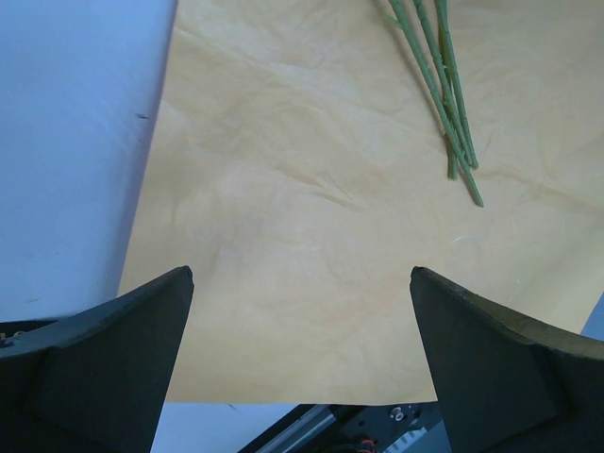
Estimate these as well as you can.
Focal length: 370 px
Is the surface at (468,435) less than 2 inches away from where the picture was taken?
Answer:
No.
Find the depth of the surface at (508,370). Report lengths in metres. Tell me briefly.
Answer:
The camera is separated from the surface at (508,370) by 0.08 metres.
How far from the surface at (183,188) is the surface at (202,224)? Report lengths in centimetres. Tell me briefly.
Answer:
The distance of the surface at (202,224) from the surface at (183,188) is about 3 centimetres.
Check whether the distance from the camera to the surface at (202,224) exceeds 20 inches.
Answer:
No.
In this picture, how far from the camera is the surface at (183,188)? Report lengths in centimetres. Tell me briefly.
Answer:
The surface at (183,188) is at a depth of 23 centimetres.
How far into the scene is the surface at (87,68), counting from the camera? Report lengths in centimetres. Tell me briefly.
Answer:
Relative to the camera, the surface at (87,68) sits at a depth of 19 centimetres.
